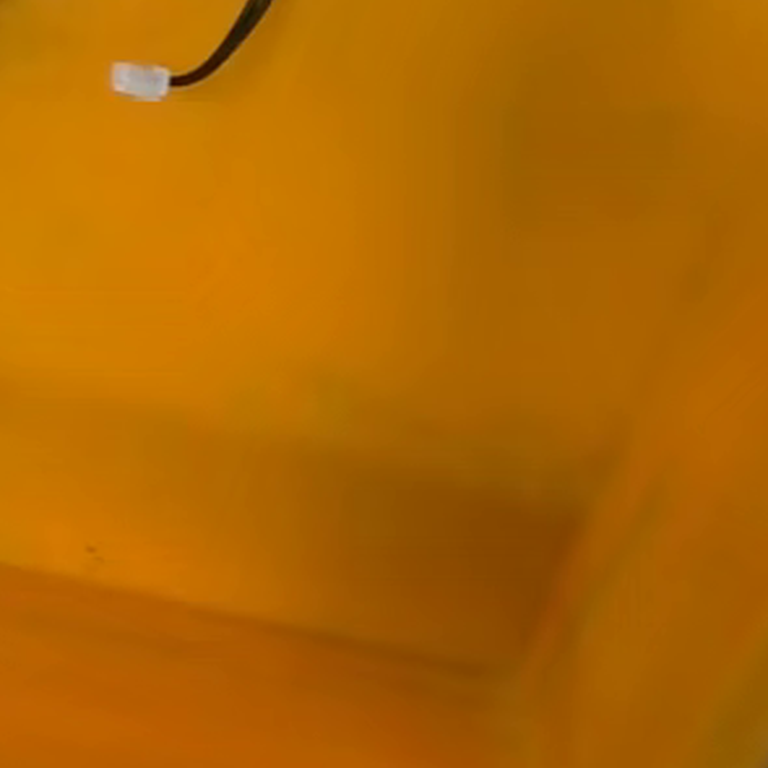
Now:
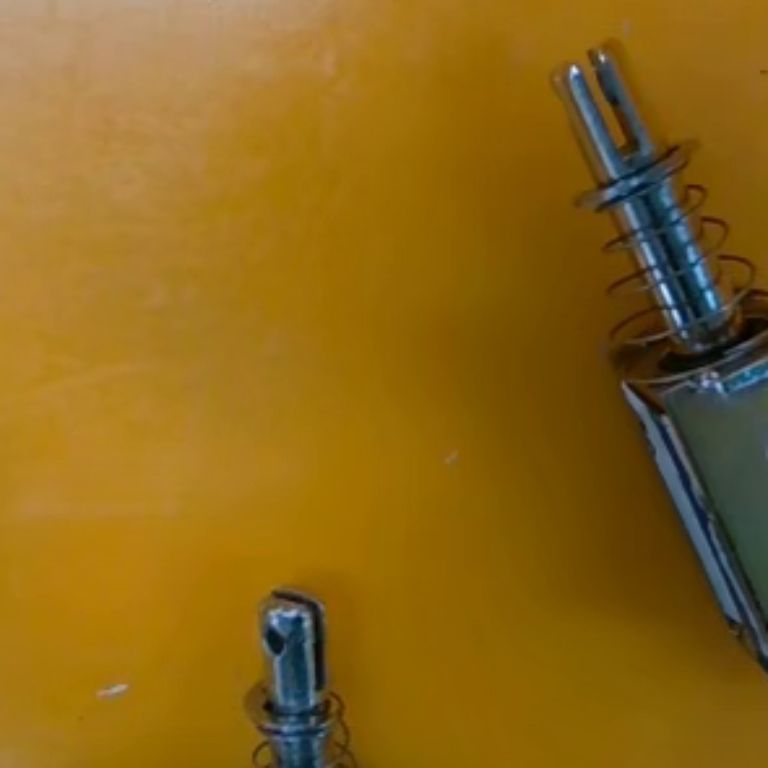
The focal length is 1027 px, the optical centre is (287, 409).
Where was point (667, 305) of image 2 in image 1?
out of view
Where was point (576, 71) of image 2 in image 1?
out of view
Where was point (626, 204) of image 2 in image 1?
out of view
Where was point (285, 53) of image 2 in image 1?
out of view
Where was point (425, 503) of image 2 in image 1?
out of view
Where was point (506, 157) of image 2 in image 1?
out of view
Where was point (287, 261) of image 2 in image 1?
out of view
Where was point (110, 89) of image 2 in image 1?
out of view
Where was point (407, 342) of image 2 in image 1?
out of view
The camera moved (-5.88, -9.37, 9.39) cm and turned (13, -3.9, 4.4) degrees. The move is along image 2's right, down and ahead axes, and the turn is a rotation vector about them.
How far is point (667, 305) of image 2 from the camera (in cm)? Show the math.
Same point in image 1: out of view, so can't triangulate
Depth ≈ 7.7 cm
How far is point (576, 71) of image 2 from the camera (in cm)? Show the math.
Same point in image 1: out of view, so can't triangulate
Depth ≈ 7.4 cm
